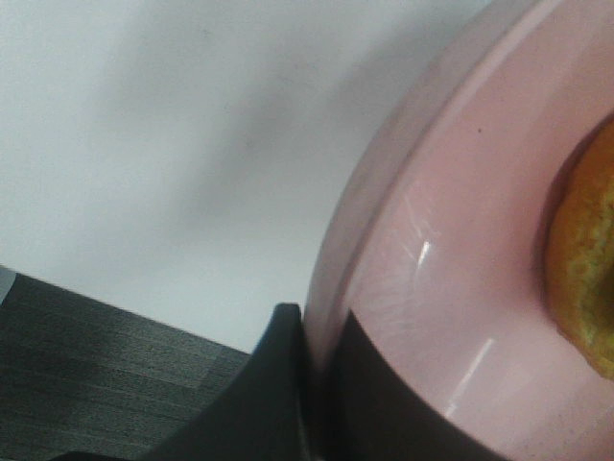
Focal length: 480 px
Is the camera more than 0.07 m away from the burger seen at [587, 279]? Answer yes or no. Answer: yes
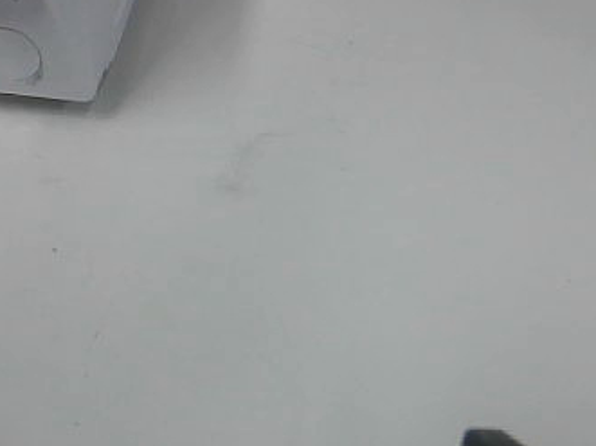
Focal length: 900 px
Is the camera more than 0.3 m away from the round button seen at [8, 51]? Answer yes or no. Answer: yes
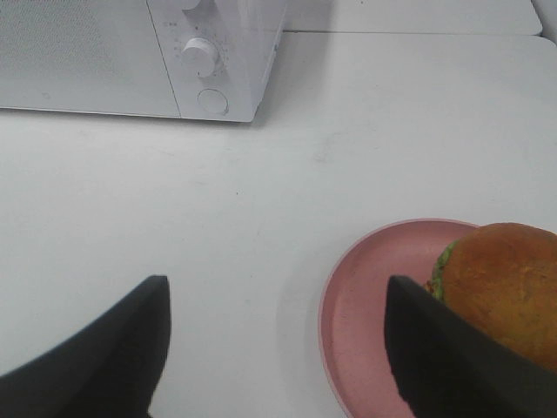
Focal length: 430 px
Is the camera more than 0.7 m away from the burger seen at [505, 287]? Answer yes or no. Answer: no
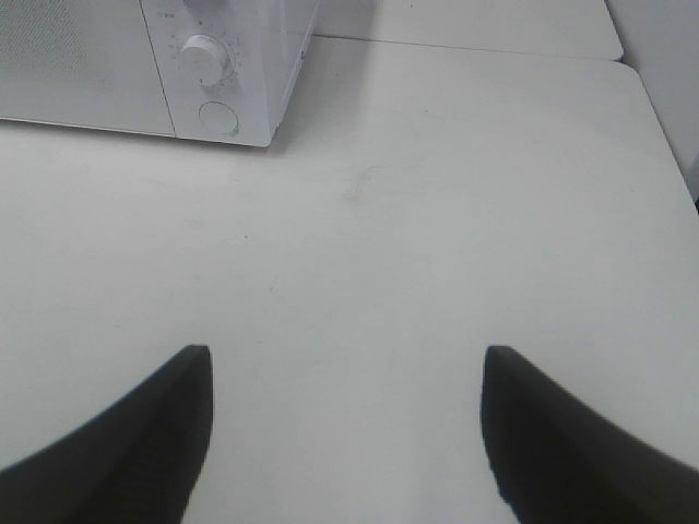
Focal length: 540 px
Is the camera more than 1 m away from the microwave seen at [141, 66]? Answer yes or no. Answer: no
